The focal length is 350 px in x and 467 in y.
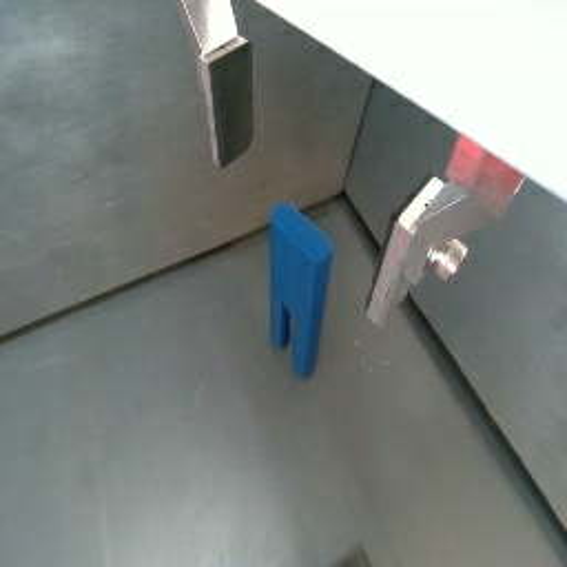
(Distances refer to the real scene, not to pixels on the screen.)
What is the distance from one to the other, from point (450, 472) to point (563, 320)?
10.1 centimetres

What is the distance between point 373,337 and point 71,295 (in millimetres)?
242

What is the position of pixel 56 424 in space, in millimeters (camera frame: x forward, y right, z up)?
(242, -155, -73)

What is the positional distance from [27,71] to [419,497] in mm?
352

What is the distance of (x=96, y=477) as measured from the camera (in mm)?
225

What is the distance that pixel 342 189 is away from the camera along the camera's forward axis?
340mm

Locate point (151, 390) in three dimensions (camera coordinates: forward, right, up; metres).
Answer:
(0.254, -0.092, -0.058)

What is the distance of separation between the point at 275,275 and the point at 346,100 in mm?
181

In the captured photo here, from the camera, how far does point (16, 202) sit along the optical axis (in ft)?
0.846

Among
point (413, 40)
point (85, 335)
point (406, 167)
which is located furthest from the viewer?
point (406, 167)

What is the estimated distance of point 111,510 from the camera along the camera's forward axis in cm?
21.6

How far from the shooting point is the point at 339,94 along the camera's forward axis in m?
0.325

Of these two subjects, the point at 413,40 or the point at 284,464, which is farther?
the point at 284,464

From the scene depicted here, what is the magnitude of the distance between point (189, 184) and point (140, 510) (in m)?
0.188

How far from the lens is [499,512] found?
0.215 m

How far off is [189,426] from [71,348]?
0.110 m

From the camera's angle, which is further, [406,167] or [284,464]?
[406,167]

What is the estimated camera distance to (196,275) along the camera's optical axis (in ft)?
0.995

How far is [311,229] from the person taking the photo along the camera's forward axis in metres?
0.189

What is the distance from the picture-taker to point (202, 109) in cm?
29.1

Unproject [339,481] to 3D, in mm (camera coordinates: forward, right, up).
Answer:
(225, 41, -96)

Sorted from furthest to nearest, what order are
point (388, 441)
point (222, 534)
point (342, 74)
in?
point (342, 74) > point (388, 441) > point (222, 534)
